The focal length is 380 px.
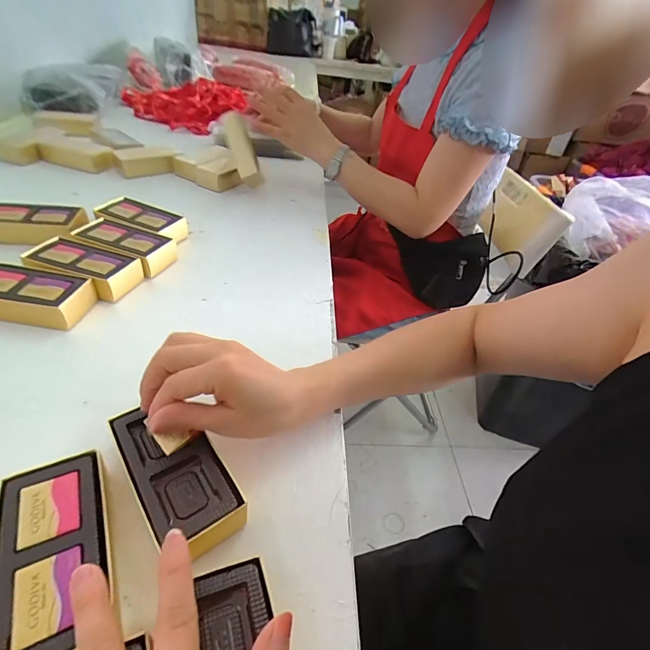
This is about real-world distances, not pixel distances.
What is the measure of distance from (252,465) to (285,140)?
0.596 m

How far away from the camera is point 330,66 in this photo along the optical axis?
78.58 inches

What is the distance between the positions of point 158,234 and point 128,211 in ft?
0.233

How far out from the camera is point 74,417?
12.73 inches

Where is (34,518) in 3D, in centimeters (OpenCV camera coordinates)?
(-17.6, 11.7, 23.1)

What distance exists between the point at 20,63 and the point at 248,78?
2.647 feet

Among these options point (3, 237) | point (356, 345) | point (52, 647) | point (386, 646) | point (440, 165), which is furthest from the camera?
point (356, 345)

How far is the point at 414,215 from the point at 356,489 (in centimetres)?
74.8

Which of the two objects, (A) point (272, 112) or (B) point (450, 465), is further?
(B) point (450, 465)

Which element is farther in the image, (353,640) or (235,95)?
(235,95)

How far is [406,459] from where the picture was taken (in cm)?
113.5

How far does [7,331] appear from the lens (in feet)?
1.254

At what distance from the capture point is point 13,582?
0.675 feet

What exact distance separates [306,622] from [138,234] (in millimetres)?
452

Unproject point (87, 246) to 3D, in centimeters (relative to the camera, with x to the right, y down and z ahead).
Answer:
(-28.6, -9.4, 45.8)

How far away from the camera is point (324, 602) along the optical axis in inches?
9.45

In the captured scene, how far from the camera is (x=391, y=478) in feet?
3.537

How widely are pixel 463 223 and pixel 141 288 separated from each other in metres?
0.623

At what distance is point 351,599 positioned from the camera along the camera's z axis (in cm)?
24.4

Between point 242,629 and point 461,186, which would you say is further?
point 461,186

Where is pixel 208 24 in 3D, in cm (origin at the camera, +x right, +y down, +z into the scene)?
(-51.8, -133.6, 169.1)

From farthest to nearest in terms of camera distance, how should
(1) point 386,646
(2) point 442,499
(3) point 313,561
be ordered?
(2) point 442,499, (1) point 386,646, (3) point 313,561

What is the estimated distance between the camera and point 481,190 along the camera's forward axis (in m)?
0.732
